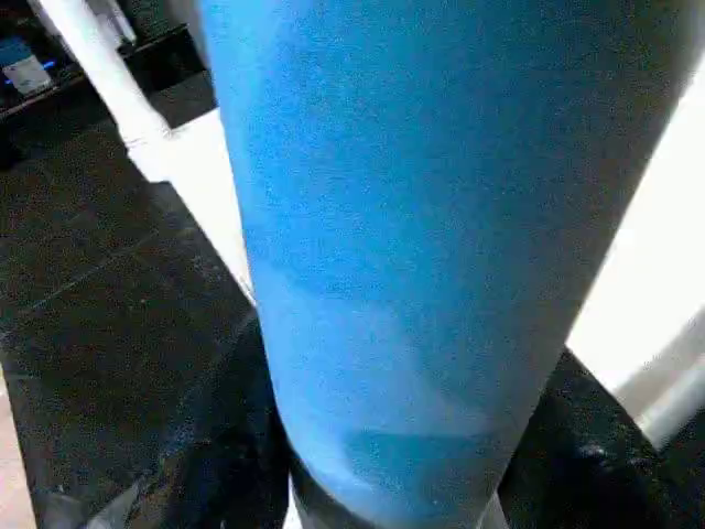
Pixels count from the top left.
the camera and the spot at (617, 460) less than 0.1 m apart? Yes
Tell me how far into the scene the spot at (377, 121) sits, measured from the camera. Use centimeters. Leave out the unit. 3.6
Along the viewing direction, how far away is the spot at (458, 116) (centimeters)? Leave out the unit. 3.5
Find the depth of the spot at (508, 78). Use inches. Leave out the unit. 1.3
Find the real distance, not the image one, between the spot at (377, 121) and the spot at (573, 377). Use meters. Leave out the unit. 0.061
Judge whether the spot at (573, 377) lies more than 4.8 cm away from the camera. Yes
